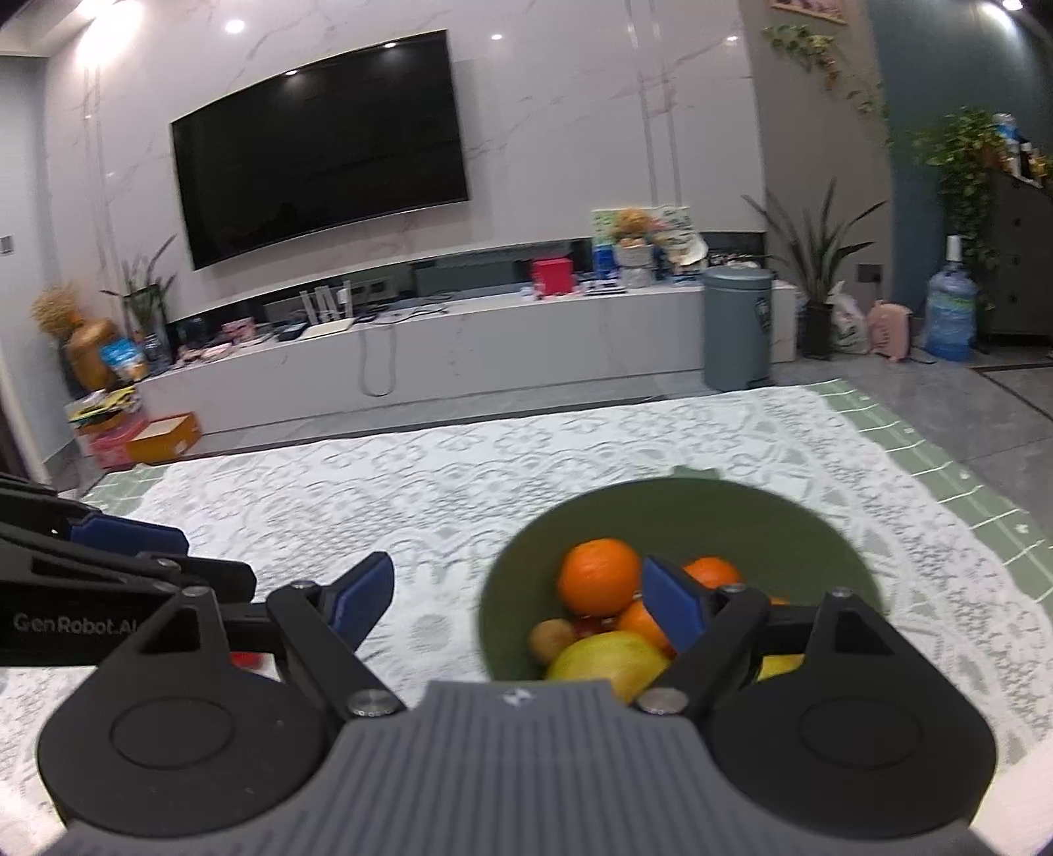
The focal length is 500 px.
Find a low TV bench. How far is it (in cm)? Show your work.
Pixel: (460, 343)
Edges: (418, 315), (429, 399)
Apparent span = sqrt((429 - 418)^2 + (399 - 315)^2) = 85 px
Real span: about 31.5 cm
Depth = focal length * real span / apparent span = 500 * 31.5 / 85 = 185.3 cm
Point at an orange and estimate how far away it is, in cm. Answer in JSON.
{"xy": [599, 577], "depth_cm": 26.0}
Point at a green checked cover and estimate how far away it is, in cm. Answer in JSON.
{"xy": [922, 454], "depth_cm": 40.3}
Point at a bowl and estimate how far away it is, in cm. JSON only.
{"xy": [692, 491], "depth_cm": 29.0}
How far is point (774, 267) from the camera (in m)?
1.810
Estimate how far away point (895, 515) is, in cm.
33.3
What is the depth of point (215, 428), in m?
1.852
